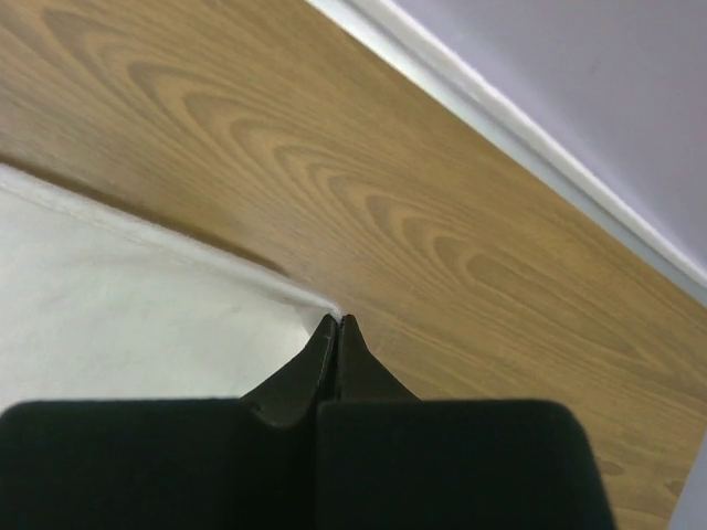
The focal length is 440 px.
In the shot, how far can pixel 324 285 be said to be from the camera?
197mm

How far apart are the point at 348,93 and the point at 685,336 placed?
0.29 meters

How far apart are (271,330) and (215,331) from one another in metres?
0.02

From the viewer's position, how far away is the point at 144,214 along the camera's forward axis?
167 mm

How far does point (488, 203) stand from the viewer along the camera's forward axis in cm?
22.6

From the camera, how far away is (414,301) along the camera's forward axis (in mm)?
216

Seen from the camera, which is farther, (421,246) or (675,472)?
(675,472)

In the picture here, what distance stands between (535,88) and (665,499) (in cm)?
30.8

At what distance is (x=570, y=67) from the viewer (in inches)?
7.56

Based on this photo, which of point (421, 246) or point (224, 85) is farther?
point (421, 246)

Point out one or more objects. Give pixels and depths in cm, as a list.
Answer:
- cloth [120, 319]: 16.6 cm

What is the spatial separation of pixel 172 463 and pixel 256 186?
160 millimetres

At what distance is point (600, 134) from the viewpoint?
8.86 inches

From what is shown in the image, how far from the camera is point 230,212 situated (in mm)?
179

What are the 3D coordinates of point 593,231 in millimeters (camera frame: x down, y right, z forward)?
(-22, 142, 257)

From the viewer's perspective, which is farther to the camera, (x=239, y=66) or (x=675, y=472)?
(x=675, y=472)

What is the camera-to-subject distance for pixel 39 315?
156 millimetres

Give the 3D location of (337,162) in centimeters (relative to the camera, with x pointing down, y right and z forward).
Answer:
(-4.7, -0.9, 19.3)
